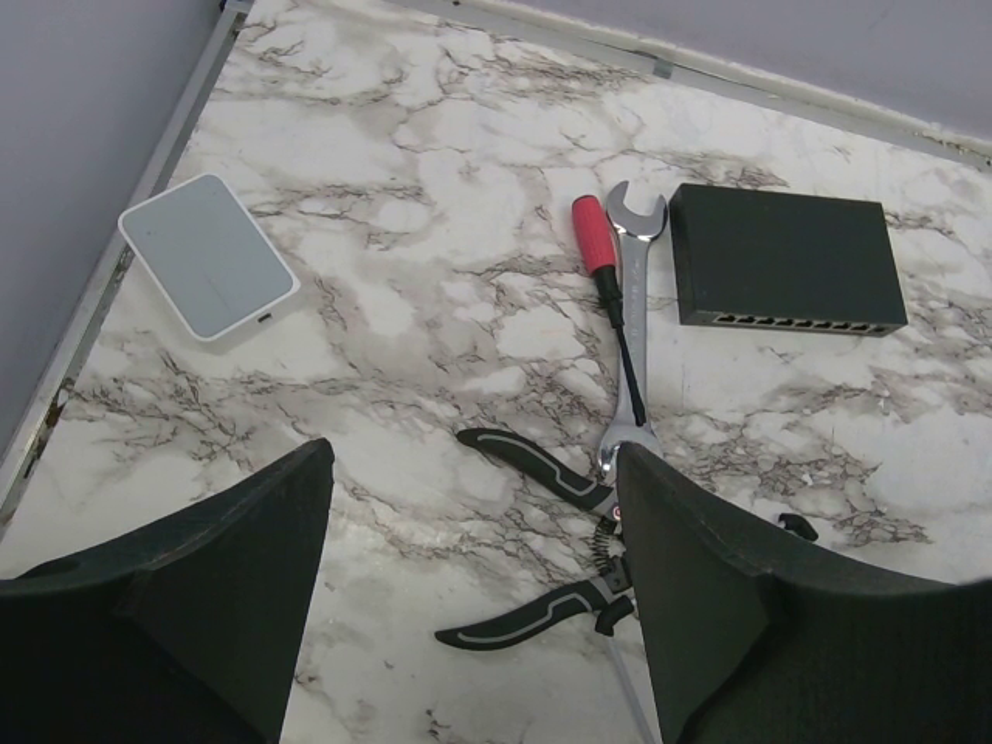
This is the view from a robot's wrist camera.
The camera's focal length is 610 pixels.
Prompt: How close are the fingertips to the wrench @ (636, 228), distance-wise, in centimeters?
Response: 33 cm.

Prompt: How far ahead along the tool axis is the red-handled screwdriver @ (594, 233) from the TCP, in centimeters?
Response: 26 cm.

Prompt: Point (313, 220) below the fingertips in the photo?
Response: No.

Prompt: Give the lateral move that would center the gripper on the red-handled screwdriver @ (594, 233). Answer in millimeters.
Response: Right: 71 mm.

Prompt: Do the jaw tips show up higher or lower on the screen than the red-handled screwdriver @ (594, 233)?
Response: Lower.

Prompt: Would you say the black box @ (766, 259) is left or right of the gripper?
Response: Right.

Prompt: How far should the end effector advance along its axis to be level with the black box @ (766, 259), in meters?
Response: 0.25 m.

